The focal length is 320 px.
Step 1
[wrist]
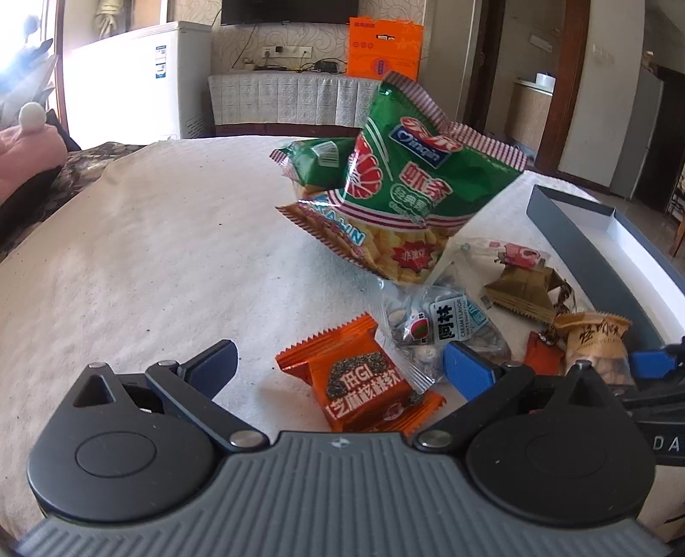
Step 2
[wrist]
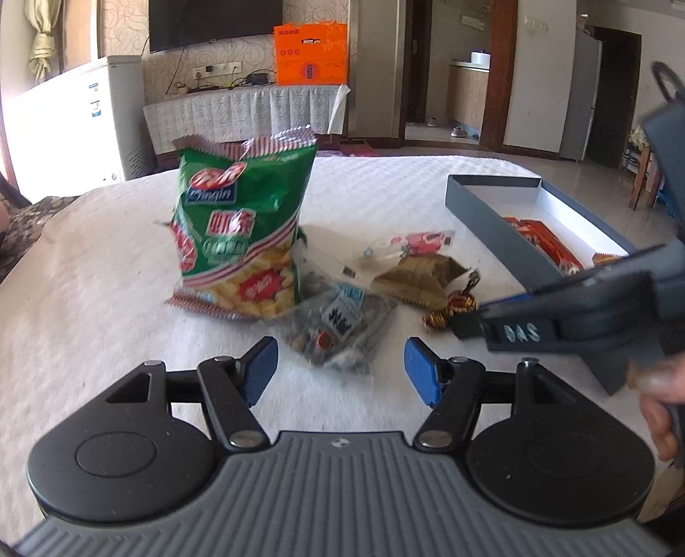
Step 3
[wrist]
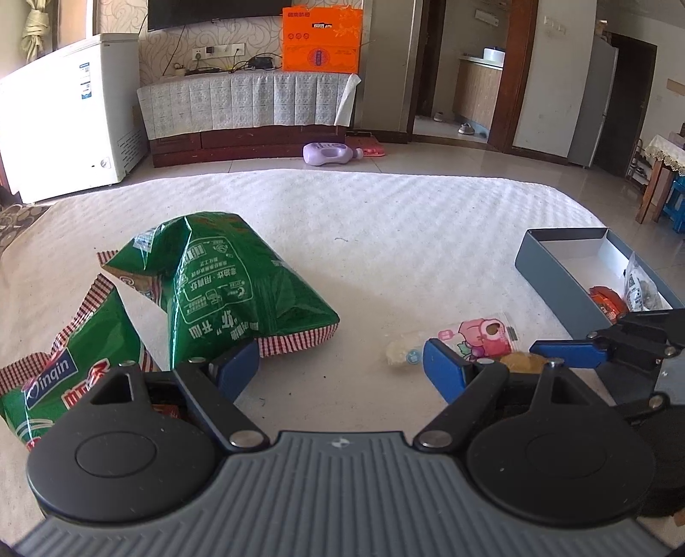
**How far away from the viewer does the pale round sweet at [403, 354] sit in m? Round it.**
About 0.22 m from the camera.

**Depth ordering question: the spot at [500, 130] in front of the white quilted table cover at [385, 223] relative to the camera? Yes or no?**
No

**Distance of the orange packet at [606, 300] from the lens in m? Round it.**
Close to 0.26 m.

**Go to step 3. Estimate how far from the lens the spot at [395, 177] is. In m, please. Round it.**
It's about 0.48 m away.

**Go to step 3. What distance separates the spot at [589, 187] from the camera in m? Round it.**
Depth: 2.43 m.

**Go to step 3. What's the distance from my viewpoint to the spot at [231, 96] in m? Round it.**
Close to 1.66 m.

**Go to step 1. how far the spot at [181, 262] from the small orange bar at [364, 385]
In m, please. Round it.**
About 0.20 m.

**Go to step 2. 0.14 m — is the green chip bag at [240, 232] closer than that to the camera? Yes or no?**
No

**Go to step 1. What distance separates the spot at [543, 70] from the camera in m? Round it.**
2.84 m or so.

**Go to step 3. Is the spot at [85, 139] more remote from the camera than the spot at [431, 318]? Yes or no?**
Yes

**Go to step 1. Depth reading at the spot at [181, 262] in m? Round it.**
Around 0.26 m.

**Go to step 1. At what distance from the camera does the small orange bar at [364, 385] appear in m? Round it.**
About 0.13 m.

